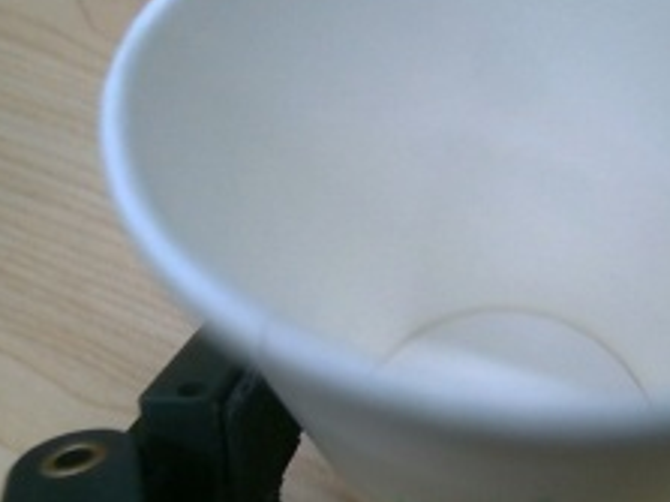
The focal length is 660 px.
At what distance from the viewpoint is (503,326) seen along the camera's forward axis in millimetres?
105

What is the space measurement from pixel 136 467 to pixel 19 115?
0.151 meters

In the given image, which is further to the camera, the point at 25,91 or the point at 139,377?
the point at 25,91

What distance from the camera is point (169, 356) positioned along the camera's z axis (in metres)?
0.141

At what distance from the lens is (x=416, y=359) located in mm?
104

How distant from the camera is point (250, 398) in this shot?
7.4 cm

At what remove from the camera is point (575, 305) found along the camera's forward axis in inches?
3.80

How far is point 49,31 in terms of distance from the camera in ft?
0.691

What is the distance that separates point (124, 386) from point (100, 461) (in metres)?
0.074

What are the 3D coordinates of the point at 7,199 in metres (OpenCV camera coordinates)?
(-0.078, -0.012, 0.174)

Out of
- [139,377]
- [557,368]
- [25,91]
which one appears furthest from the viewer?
[25,91]

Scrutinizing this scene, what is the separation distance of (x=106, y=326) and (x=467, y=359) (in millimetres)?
82

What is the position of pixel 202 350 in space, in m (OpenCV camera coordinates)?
(-0.015, 0.012, 0.082)

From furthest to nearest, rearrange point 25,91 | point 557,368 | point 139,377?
point 25,91, point 139,377, point 557,368

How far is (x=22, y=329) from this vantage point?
0.152 m

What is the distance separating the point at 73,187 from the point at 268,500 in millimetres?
117

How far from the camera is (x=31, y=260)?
162 millimetres

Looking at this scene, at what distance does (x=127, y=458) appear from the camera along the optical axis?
6.8 centimetres

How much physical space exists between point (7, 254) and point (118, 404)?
0.051 metres

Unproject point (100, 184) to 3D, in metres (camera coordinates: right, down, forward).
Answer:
(-0.056, -0.016, 0.172)

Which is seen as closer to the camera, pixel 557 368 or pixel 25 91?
pixel 557 368
